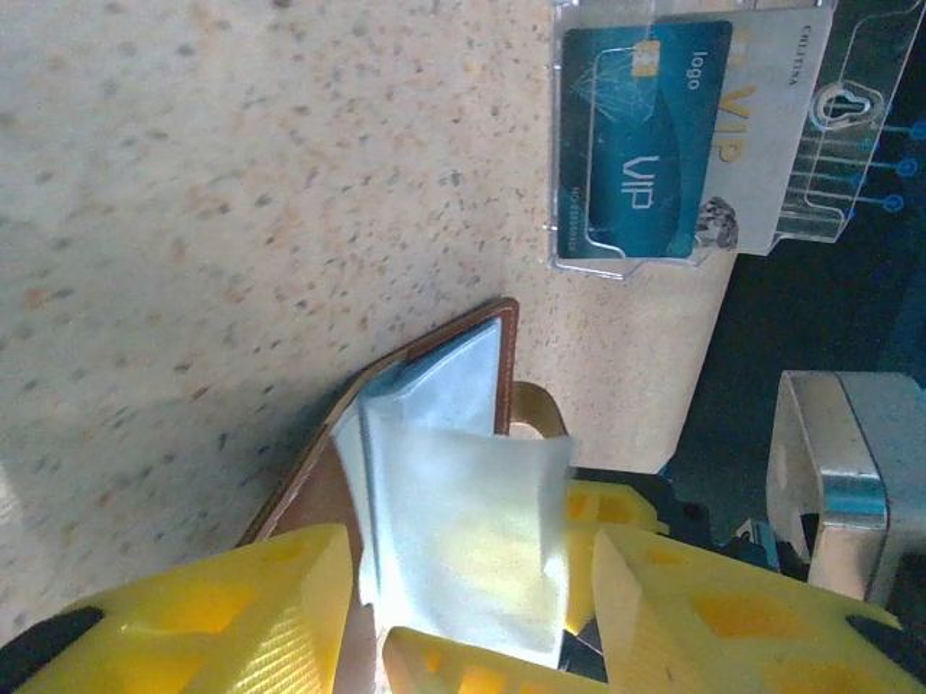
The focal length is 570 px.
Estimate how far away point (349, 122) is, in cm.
12.9
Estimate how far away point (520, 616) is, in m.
0.156
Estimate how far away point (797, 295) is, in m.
0.651
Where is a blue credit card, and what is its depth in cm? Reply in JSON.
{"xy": [641, 86], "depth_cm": 19.3}
